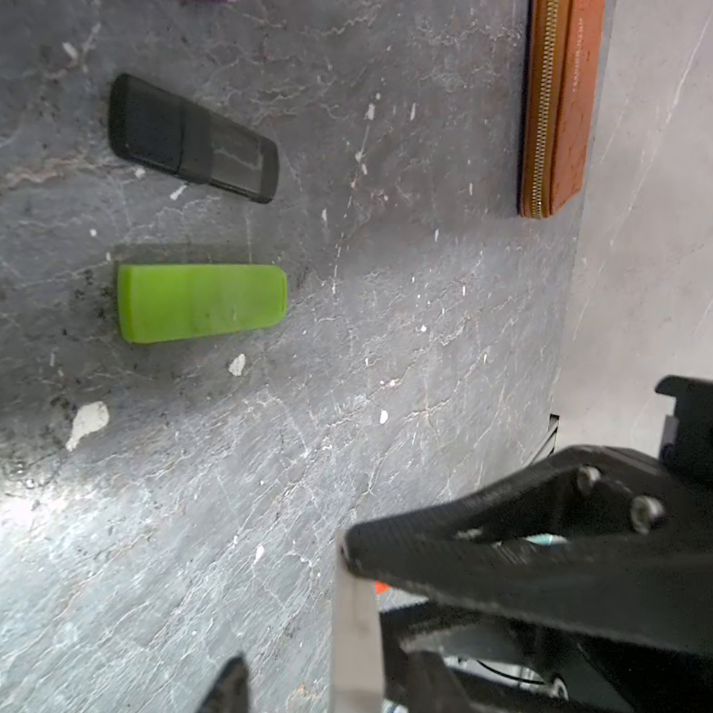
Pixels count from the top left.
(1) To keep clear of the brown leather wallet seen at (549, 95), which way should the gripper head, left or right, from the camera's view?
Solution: Left
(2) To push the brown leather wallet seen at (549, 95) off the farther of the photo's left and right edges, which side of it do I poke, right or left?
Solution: Right
